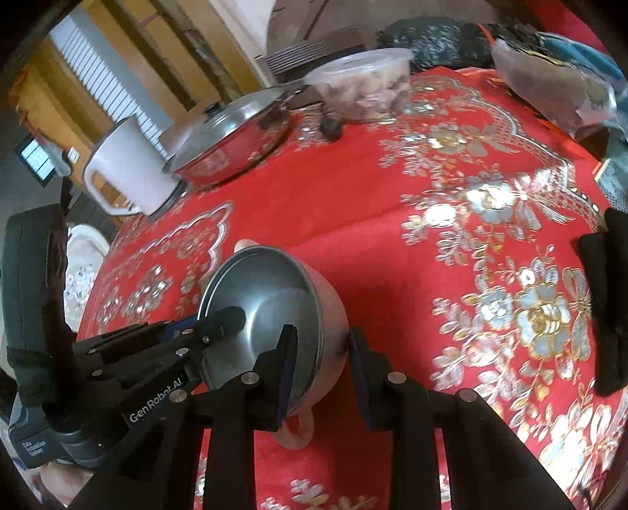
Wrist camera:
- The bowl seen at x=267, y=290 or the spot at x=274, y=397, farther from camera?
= bowl seen at x=267, y=290
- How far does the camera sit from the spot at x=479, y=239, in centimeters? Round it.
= 15
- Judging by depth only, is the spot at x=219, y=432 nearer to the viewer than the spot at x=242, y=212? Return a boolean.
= true
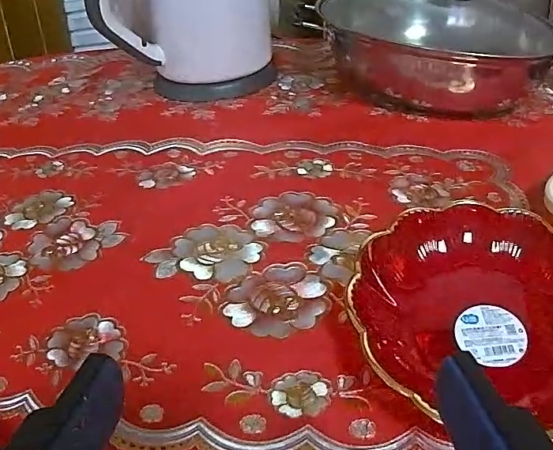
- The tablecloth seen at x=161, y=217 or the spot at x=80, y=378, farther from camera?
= tablecloth seen at x=161, y=217
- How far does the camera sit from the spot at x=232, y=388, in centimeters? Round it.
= 24
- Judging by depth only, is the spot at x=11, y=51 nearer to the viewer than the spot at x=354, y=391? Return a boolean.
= false
